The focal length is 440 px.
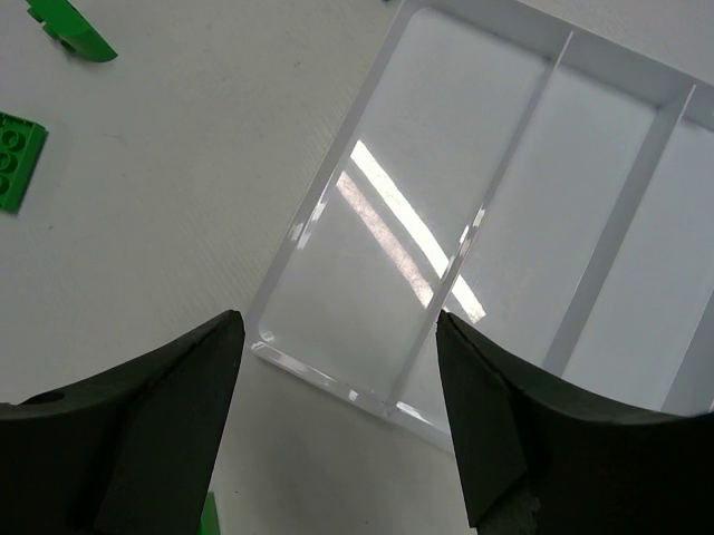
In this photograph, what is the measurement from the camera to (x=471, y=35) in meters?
0.30

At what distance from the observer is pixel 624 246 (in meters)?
0.28

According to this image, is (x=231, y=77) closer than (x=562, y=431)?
No

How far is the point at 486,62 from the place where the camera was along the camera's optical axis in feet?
0.98

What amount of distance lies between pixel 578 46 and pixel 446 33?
8.6 centimetres

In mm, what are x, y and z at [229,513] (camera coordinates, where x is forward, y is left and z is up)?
(282, 84, -156)

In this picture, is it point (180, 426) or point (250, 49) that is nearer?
point (180, 426)

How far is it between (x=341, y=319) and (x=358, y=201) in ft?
0.26

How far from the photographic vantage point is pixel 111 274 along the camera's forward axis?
298 millimetres

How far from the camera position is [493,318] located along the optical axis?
0.28m

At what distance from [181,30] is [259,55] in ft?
0.20

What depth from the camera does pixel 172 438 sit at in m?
0.09

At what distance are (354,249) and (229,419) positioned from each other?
5.50 inches

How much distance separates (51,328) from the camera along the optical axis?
0.971 feet

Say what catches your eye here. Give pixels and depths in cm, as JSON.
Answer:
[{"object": "white tray", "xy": [335, 373], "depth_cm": 28.6}]

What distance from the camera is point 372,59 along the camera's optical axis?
30.3 cm

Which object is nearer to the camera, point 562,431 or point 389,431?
point 562,431

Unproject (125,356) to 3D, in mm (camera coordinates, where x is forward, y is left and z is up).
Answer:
(293, 157, -55)
